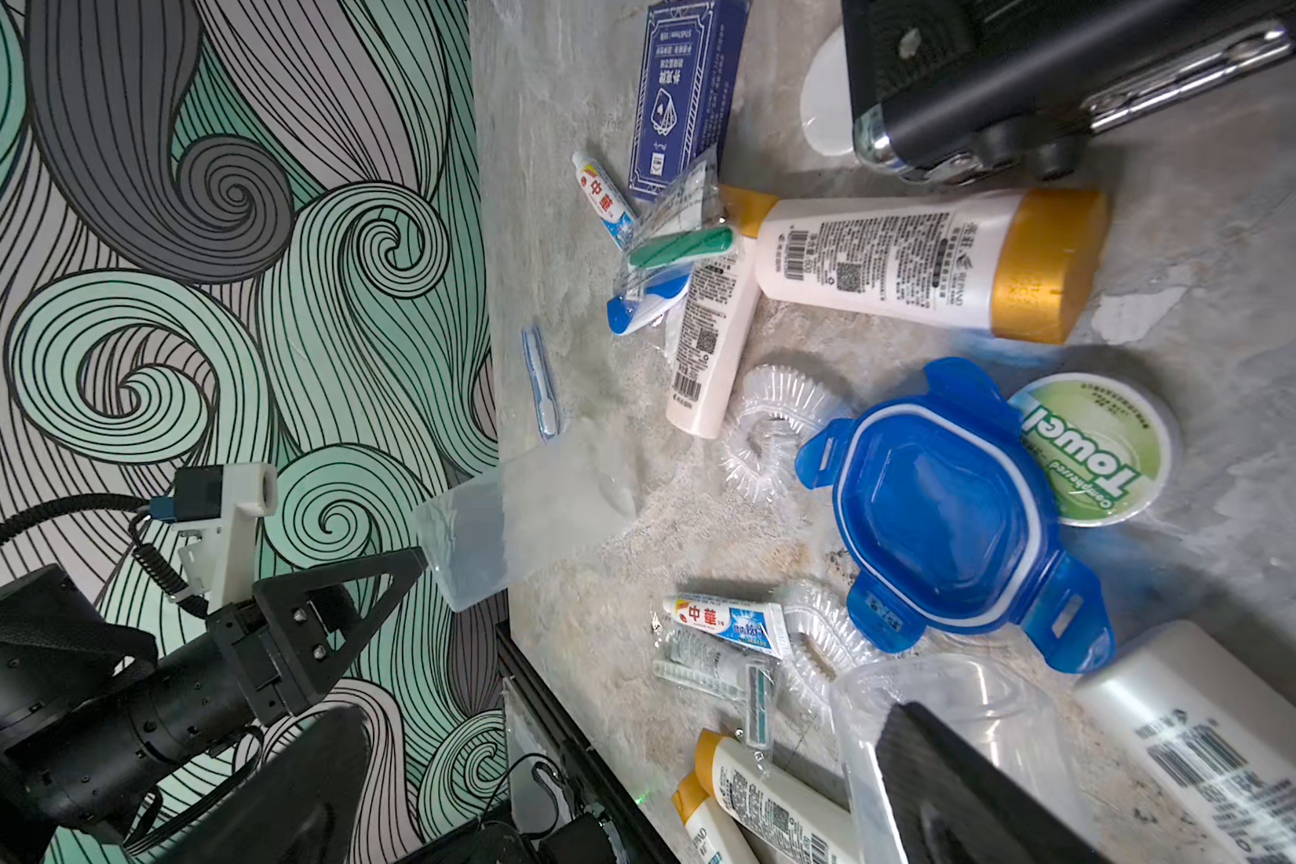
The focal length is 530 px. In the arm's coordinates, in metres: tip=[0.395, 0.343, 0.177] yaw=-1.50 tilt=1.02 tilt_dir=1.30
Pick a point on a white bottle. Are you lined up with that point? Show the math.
White bottle: at (1228, 747)
Where the gripper would land, going straight down: (1013, 545)
Error right in the image ≈ 0.055 m
Error up in the image ≈ -0.033 m
Image right, in the arm's axes = (cos(yaw), sin(yaw)) = (cos(-1.50), sin(-1.50)) = (0.071, -0.997)
Image up, in the arm's axes = (-sin(yaw), cos(yaw)) = (0.997, 0.071)
Move = error right · image right + error up · image up = 0.055 · (0.071, -0.997) + (-0.033) · (0.997, 0.071) = (-0.029, -0.057) m
New position = tip + move = (0.395, 0.343) + (-0.029, -0.057) = (0.366, 0.286) m
Length of the move = √((-0.029)² + (-0.057)²) = 0.064 m
Lined up (within 0.02 m)? 0.064 ≥ 0.02, so no
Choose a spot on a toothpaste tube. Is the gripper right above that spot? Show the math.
Toothpaste tube: at (747, 623)
Where the gripper would land, going straight down: (1013, 545)
Error right in the image ≈ -0.118 m
Error up in the image ≈ -0.083 m
Image right, in the arm's axes = (cos(yaw), sin(yaw)) = (cos(-1.50), sin(-1.50)) = (0.071, -0.997)
Image up, in the arm's axes = (-sin(yaw), cos(yaw)) = (0.997, 0.071)
Move = error right · image right + error up · image up = -0.118 · (0.071, -0.997) + (-0.083) · (0.997, 0.071) = (-0.091, 0.112) m
New position = tip + move = (0.395, 0.343) + (-0.091, 0.112) = (0.304, 0.455) m
Length of the move = √((-0.091)² + 0.112²) = 0.144 m
Lined up (within 0.02 m)? 0.144 ≥ 0.02, so no
